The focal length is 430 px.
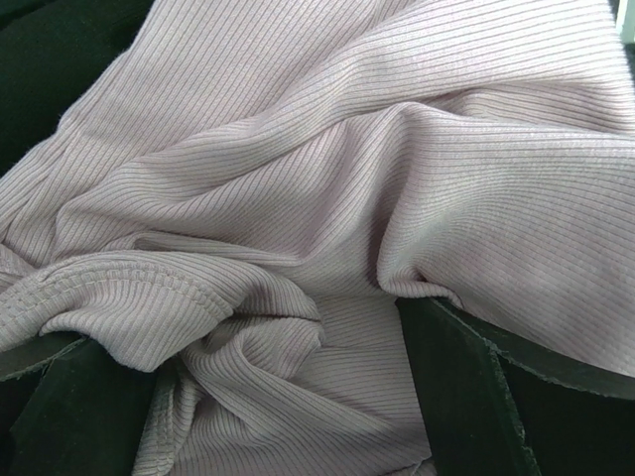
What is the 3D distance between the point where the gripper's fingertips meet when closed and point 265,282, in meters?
0.035

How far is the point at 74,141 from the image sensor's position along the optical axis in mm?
111

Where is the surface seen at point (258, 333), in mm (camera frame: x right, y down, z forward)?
(-16, 26, 117)

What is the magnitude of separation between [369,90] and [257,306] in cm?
6.4

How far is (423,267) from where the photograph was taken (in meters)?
0.118

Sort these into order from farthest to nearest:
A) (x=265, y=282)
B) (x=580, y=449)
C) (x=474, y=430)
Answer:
(x=265, y=282)
(x=474, y=430)
(x=580, y=449)

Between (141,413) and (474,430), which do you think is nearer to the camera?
(474,430)

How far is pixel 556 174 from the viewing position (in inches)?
3.91

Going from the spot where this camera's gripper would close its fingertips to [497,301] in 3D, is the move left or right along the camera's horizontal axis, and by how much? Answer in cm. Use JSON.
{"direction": "right", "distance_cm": 5.6}

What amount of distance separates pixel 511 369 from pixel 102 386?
0.086 m

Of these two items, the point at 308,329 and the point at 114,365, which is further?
the point at 308,329

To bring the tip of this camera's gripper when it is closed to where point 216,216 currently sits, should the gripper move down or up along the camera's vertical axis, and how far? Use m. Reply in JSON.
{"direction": "up", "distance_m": 0.025}

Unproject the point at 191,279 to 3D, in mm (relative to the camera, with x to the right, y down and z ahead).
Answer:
(-31, 10, 103)

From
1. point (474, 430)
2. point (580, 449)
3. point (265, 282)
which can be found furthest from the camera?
point (265, 282)

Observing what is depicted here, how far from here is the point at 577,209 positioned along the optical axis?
98mm

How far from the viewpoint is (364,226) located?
115mm

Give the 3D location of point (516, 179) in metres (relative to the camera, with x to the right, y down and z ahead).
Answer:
(0.046, -0.013, 0.103)

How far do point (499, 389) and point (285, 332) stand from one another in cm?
5.7

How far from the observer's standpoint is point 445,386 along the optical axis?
11.2 centimetres

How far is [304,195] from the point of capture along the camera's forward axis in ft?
0.366

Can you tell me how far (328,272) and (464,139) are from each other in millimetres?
48

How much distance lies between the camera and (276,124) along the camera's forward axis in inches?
4.16

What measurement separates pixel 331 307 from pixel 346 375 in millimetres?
20

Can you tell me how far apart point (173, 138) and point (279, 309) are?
5.5 cm

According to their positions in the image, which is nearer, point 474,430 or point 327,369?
point 474,430

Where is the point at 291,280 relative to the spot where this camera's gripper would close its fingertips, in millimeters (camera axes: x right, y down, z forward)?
(4, -8, -29)

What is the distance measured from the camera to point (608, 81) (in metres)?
0.110
